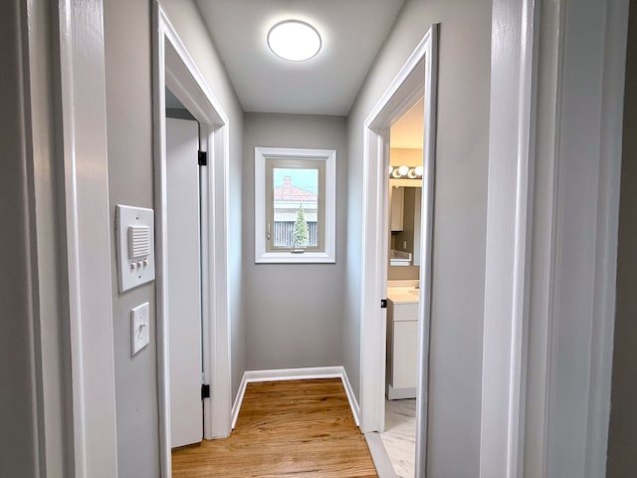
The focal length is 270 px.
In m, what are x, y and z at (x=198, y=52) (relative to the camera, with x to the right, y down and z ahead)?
(-0.54, -0.83, 1.18)

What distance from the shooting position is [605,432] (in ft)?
1.48

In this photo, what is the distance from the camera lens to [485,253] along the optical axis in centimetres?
64

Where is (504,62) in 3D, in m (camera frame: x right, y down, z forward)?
(0.36, -0.34, 0.52)

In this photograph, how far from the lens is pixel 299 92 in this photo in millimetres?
1914

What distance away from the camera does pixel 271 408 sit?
2.01 m

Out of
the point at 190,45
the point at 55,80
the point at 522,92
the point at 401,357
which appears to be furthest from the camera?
the point at 401,357

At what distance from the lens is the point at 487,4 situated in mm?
638

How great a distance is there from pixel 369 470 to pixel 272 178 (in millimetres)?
2138

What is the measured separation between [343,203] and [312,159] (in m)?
0.48

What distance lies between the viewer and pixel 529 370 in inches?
18.5

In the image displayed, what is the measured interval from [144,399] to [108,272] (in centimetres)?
47

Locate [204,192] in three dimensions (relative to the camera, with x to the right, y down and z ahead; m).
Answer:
(-0.67, -0.27, 1.56)

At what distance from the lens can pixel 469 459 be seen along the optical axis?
2.28ft

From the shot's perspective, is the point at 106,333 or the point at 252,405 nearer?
the point at 106,333

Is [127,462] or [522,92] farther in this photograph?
[127,462]

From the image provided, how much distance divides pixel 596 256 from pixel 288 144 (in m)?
2.17

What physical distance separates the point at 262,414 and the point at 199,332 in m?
0.89

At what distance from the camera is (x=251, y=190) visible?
2301 millimetres

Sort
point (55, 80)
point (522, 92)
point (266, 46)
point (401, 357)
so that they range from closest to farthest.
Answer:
1. point (55, 80)
2. point (522, 92)
3. point (266, 46)
4. point (401, 357)

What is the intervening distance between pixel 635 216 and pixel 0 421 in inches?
40.5

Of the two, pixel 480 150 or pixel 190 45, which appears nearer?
pixel 480 150

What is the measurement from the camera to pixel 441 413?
2.72ft
